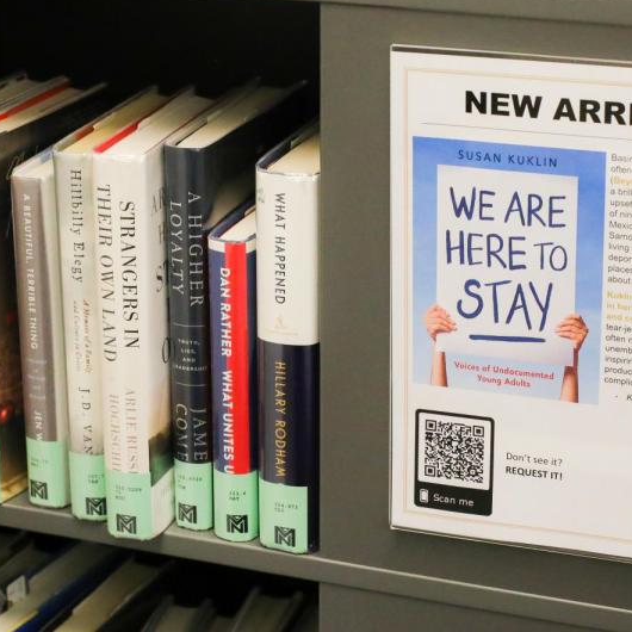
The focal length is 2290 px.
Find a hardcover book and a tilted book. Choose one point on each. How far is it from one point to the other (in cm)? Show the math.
Hardcover book: pixel (189, 224), depth ≈ 130.2 cm
Tilted book: pixel (136, 317), depth ≈ 131.4 cm
Difference across the image ≈ 6.1 cm
Depth difference = 131.4 − 130.2 = 1.2 cm
Straight-line distance = √(difference across the image² + depth difference²) = √(6.1² + 1.2²) = 6.2 cm
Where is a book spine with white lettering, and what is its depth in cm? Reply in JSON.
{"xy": [287, 353], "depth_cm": 129.7}
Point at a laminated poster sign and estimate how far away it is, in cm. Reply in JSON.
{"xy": [588, 304], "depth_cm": 122.5}
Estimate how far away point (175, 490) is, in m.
1.36
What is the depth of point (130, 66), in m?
1.56
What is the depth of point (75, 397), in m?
1.35
